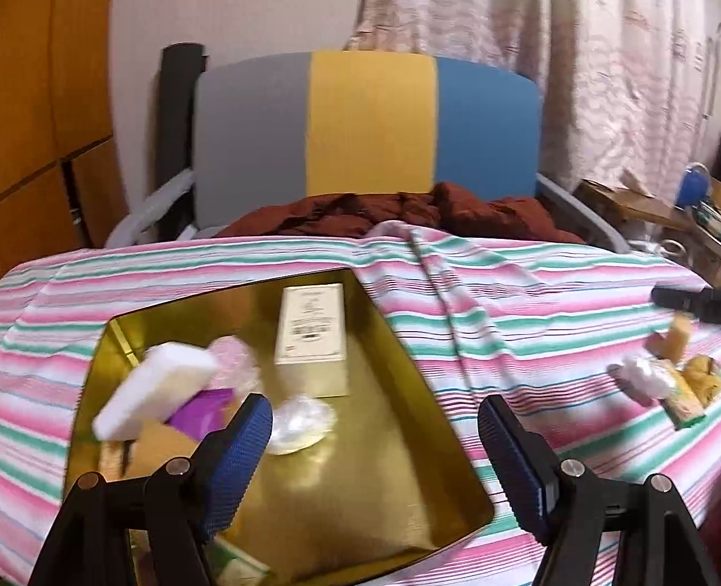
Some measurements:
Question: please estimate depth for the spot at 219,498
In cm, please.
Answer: Depth: 6.7 cm.

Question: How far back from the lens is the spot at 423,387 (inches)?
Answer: 9.1 in or so.

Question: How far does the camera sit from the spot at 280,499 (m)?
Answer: Roughly 0.202 m.

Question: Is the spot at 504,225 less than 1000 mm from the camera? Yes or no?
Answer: yes

